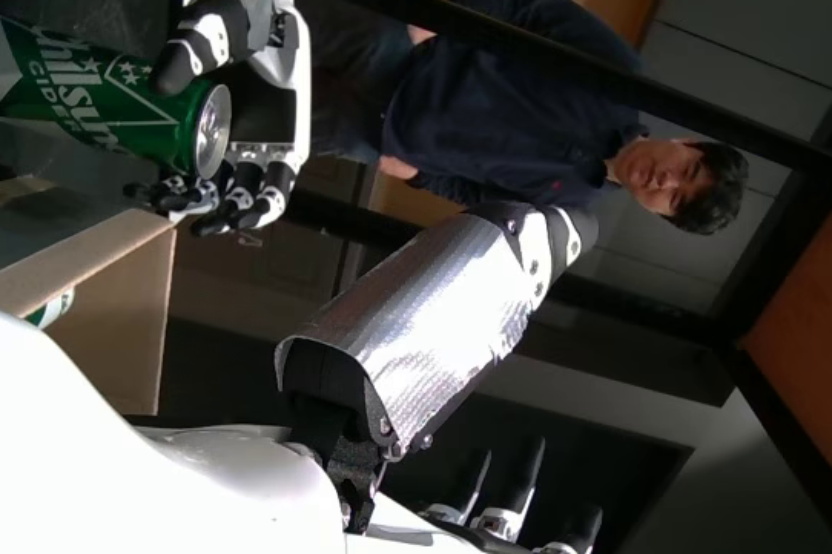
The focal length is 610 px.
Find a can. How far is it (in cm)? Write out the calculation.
Position in the image: (59, 85)
Opposite edges: (81, 139), (110, 50)
Size in the image = √((110 - 81)² + (139 - 50)²) = 94 px
True size ≈ 4.9 cm
Depth = focal length × true size / size in the image = 610 × 4.9 / 94 = 31.8 cm
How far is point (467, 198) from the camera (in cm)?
137.0
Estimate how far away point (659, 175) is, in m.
1.175
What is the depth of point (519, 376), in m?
2.596
